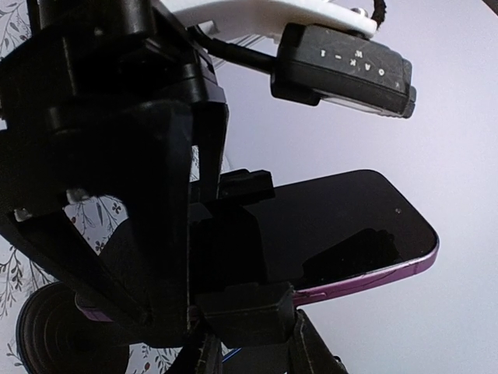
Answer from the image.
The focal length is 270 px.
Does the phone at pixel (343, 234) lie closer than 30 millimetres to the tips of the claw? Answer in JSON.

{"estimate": false}

